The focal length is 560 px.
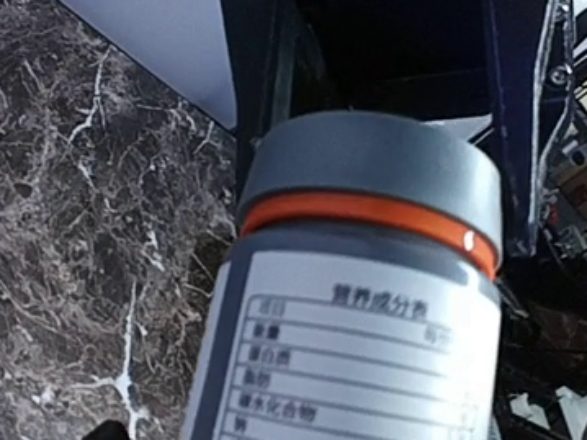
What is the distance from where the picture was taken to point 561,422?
93.9 centimetres

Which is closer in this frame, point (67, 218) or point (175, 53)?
point (67, 218)

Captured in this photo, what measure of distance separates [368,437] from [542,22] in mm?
96

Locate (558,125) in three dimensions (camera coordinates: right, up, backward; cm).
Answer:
(7.2, 2.5, -14.0)

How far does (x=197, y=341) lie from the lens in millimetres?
494

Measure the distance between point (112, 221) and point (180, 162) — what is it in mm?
155

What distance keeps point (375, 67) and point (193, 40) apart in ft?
2.022

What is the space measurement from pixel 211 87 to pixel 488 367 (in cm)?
74.3

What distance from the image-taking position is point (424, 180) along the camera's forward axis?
0.289 ft

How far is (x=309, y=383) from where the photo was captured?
0.076m

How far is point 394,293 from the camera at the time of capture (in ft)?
0.263

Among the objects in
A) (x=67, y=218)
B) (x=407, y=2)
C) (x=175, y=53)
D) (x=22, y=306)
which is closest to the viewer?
(x=407, y=2)

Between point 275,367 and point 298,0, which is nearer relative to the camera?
point 275,367

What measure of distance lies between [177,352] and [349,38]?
1.211 ft

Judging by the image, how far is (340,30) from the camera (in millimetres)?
162

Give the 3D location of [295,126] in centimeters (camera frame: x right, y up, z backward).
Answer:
(0.0, 1.6, -9.8)

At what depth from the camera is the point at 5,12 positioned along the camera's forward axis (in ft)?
1.734

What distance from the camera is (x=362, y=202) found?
86mm

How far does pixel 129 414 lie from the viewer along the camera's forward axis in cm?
39.7

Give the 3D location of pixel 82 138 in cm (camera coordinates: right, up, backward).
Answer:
(-21.0, 7.7, -52.8)

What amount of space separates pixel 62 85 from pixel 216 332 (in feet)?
1.751

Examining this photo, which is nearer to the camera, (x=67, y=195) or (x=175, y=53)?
(x=67, y=195)

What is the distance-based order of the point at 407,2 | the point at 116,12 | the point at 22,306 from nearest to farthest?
1. the point at 407,2
2. the point at 22,306
3. the point at 116,12
